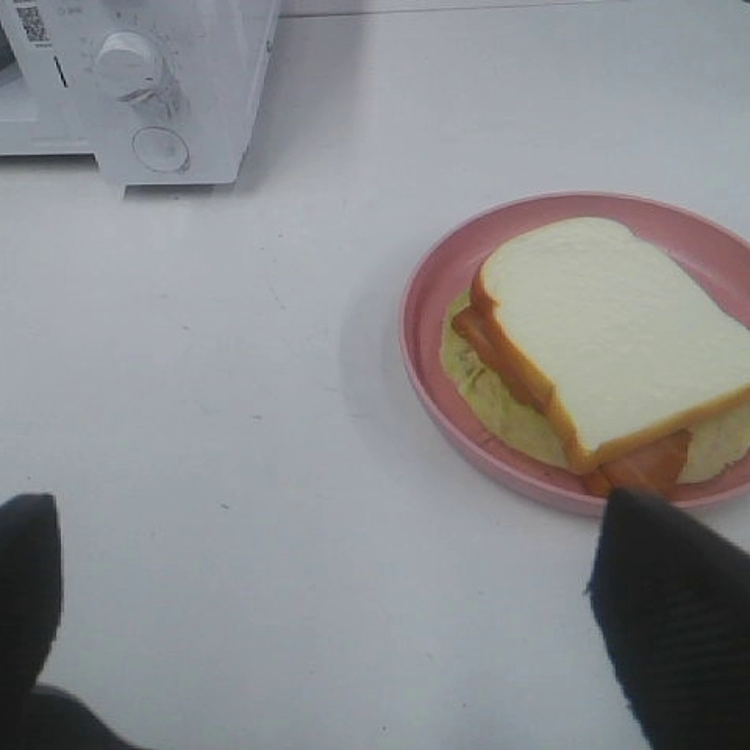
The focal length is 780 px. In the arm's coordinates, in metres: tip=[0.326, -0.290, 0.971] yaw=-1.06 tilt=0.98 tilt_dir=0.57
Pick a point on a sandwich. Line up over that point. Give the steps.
Sandwich: pixel (617, 328)
Where the gripper would land: below the image
Error right in the image ≈ 0.128 m
Error up in the image ≈ 0.179 m
Image right, in the arm's axes = (cos(yaw), sin(yaw)) = (cos(-1.06), sin(-1.06)) = (0.489, -0.872)
Image up, in the arm's axes = (-sin(yaw), cos(yaw)) = (0.872, 0.489)
Move = error right × image right + error up × image up = 0.128 × (0.489, -0.872) + 0.179 × (0.872, 0.489) = (0.219, -0.024) m
Goal = tip + move = (0.326, -0.290) + (0.219, -0.024) = (0.545, -0.314) m
Length of the move = √(0.219² + (-0.024)²) = 0.220 m
Lined up already (within 0.02 m)? 0.220 ≥ 0.02, so no
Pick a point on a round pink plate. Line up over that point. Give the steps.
Round pink plate: pixel (430, 313)
Where the gripper would land: below the image
Error right in the image ≈ 0.044 m
Error up in the image ≈ 0.228 m
Image right, in the arm's axes = (cos(yaw), sin(yaw)) = (cos(-1.06), sin(-1.06)) = (0.489, -0.872)
Image up, in the arm's axes = (-sin(yaw), cos(yaw)) = (0.872, 0.489)
Move = error right × image right + error up × image up = 0.044 × (0.489, -0.872) + 0.228 × (0.872, 0.489) = (0.220, 0.073) m
Goal = tip + move = (0.326, -0.290) + (0.220, 0.073) = (0.546, -0.217) m
Length of the move = √(0.220² + 0.073²) = 0.232 m
Lined up already (within 0.02 m)? 0.232 ≥ 0.02, so no
